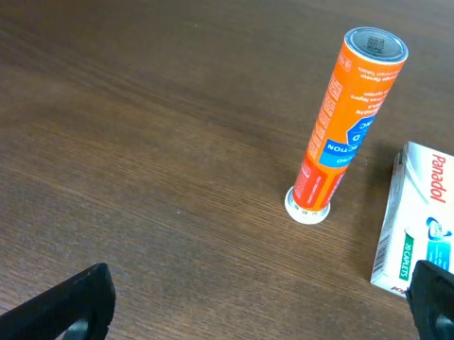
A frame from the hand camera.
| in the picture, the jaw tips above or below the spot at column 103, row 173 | below |
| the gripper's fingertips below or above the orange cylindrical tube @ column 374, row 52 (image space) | below |
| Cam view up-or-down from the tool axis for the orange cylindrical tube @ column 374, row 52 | up |
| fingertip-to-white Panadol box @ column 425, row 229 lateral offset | right: 10.9 cm |
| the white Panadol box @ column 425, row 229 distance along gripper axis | 9.7 cm |
